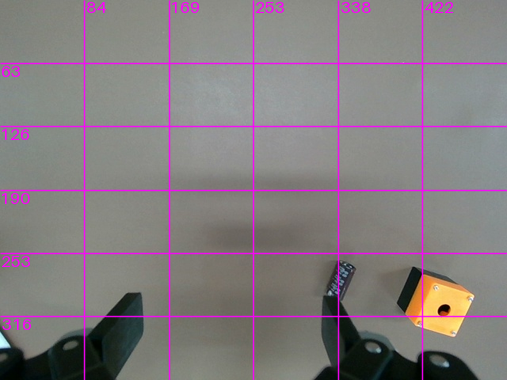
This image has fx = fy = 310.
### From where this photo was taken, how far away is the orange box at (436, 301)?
Around 48 cm

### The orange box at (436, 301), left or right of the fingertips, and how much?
Right: 30 cm

